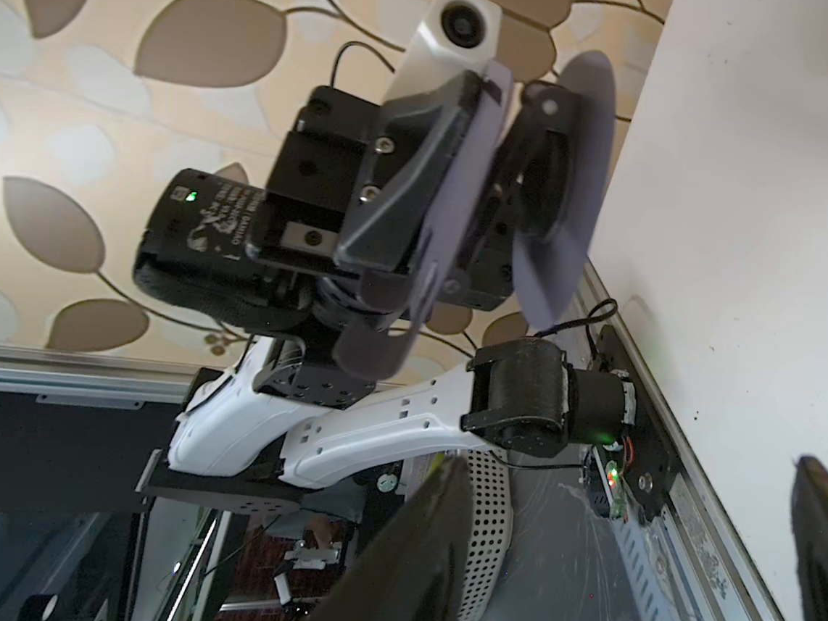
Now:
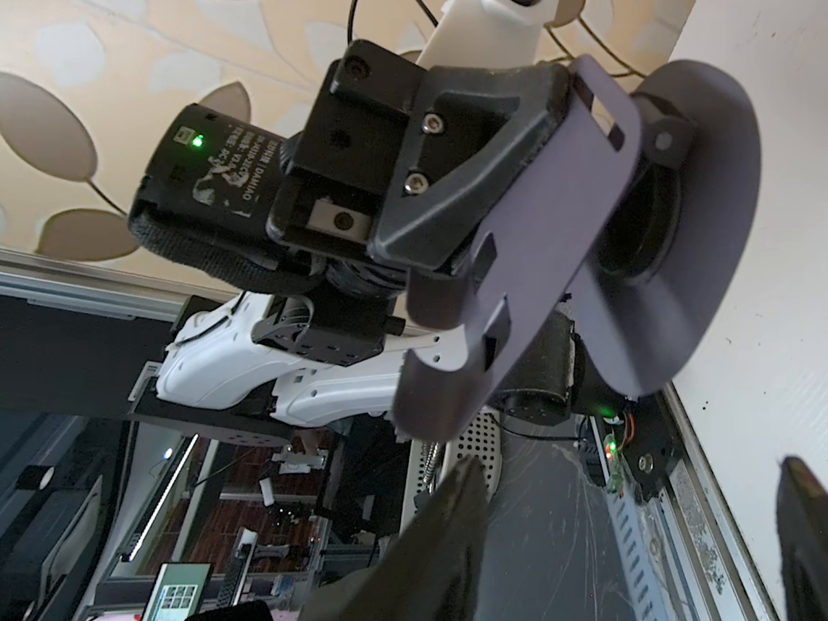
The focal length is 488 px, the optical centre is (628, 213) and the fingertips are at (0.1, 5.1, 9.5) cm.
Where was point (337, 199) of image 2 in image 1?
[307, 220]
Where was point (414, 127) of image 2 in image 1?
[369, 151]
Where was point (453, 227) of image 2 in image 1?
[400, 224]
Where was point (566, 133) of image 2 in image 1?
[479, 124]
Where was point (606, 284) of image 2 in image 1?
[531, 251]
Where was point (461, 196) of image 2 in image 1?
[403, 193]
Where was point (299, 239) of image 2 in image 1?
[274, 256]
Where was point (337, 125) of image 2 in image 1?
[304, 157]
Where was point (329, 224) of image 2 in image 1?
[300, 241]
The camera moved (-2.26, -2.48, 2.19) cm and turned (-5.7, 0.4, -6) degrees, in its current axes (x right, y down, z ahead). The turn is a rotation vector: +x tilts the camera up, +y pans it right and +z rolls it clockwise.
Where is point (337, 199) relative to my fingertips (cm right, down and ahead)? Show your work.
Match in image 1: (307, 220)
Lens distortion: small
Corrected for the turn = (307, 220) rotated by (5.7, -0.4, 6) degrees = (303, 137)
Shift in y = 137 - 199 = -62 px
Pixels from centre = 137 - 213 = -76 px
Depth = (focal length * move down - pixels from centre * move ahead) / shift = (488 * (-2.48) - (-76) * 2.19) / (-62) = (-1210.24 - (-166.44)) / (-62) = -1043.8 / (-62) = 16.8 cm
Right of the camera = (x - centre x) * depth / focal length = (337 - 628) * 16.8 / 488 = -10.0 cm
Down from the camera = (y - centre y) * depth / focal length = (199 - 213) * 16.8 / 488 = -0.5 cm
Offset = (right, down, depth) - fingertips = (-10.0, -0.5, 16.8) - (0.1, 5.1, 9.5) = (-10.1, -5.6, 7.3) cm
Between the fingers? no
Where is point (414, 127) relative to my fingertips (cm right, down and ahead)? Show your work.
Match in image 1: (369, 151)
Lens distortion: small
Corrected for the turn = (369, 151) rotated by (5.7, -0.4, 6) degrees = (370, 73)
Shift in y = 73 - 127 = -54 px
Pixels from centre = 73 - 213 = -140 px
Depth = (focal length * move down - pixels from centre * move ahead) / shift = (488 * (-2.48) - (-140) * 2.19) / (-54) = (-1210.24 - (-306.6)) / (-54) = -903.64 / (-54) = 16.7 cm
Right of the camera = (x - centre x) * depth / focal length = (414 - 628) * 16.7 / 488 = -7.3 cm
Down from the camera = (y - centre y) * depth / focal length = (127 - 213) * 16.7 / 488 = -2.9 cm
Offset = (right, down, depth) - fingertips = (-7.3, -2.9, 16.7) - (0.1, 5.1, 9.5) = (-7.4, -8.0, 7.2) cm
Between the fingers? no
